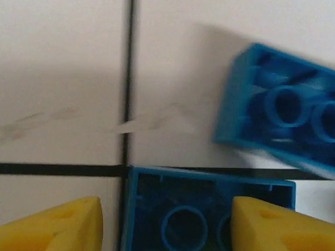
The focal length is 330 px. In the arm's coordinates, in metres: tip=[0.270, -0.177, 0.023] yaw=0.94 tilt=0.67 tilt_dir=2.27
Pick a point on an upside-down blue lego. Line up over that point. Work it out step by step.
Upside-down blue lego: at (178, 225)
Where the gripper would land: (159, 209)
Error right in the picture ~ 0.006 m
Error up in the picture ~ -0.005 m
Picture right, in the arm's axes = (cos(yaw), sin(yaw)) = (cos(0.94), sin(0.94)) = (0.590, 0.808)
Picture up, in the arm's axes = (-sin(yaw), cos(yaw)) = (-0.808, 0.590)
Move = error right * picture right + error up * picture up = 0.006 * (0.590, 0.808) + (-0.005) * (-0.808, 0.590) = (0.008, 0.002) m
Target = tip + move = (0.270, -0.177) + (0.008, 0.002) = (0.278, -0.175) m
Distance to move = sqrt(0.008**2 + 0.002**2) = 0.008 m
Already lined up (within 0.02 m)? 0.008 < 0.02, so yes
